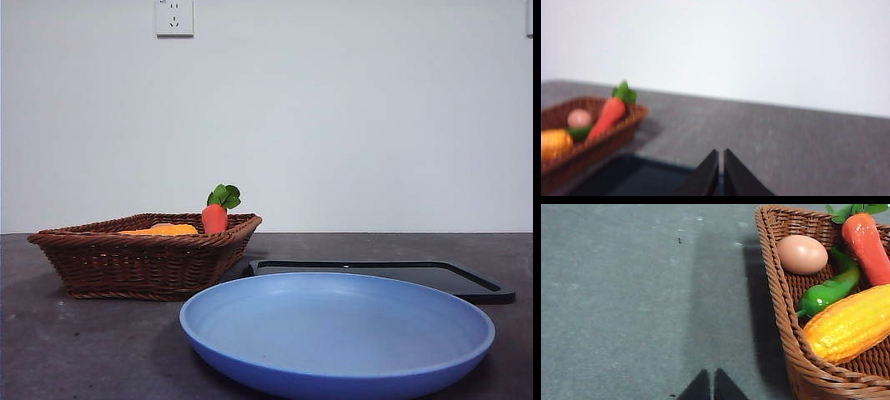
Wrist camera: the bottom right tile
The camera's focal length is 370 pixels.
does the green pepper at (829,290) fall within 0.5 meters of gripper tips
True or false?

True

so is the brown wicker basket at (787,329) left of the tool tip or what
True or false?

False

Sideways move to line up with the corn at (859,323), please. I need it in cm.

11.4 centimeters to the right

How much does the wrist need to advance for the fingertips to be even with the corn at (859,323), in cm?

15.9 centimeters

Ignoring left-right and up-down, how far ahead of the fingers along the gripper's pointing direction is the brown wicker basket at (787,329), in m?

0.117 meters

